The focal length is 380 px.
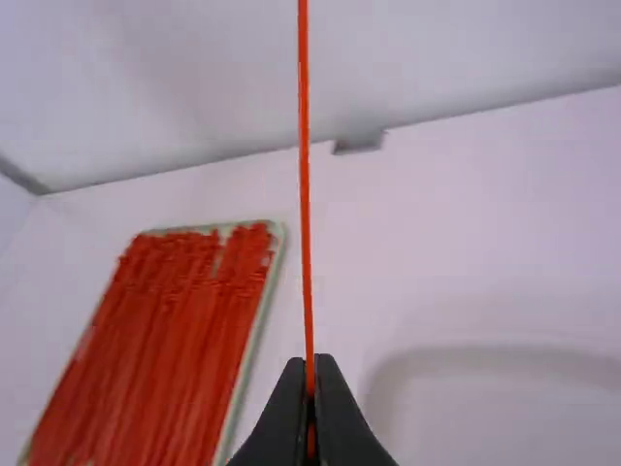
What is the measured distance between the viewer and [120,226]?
602 millimetres

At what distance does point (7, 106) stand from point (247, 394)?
64.0 cm

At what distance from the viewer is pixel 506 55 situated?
0.371 meters

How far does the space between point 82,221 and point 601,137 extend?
0.745m

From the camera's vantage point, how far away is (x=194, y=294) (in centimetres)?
42.7

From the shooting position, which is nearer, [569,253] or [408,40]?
[569,253]

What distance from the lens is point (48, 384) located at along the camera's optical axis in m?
0.467

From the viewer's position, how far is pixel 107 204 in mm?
665

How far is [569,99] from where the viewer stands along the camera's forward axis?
1.214ft

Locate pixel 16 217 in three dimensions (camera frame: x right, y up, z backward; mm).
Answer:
(-612, 40, -780)

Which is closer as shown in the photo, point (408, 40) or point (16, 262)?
point (408, 40)

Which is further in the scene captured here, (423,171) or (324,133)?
(324,133)

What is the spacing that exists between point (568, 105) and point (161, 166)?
1.951ft

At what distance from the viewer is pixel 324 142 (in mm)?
501

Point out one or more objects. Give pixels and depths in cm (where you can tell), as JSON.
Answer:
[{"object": "bowl", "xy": [485, 389], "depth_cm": 26.4}, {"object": "tie", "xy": [303, 185]}, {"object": "tray", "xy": [277, 251], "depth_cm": 41.2}]

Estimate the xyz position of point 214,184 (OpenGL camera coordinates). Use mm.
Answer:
(-141, 76, -554)

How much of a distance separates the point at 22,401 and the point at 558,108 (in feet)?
2.279

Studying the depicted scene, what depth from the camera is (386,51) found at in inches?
15.65
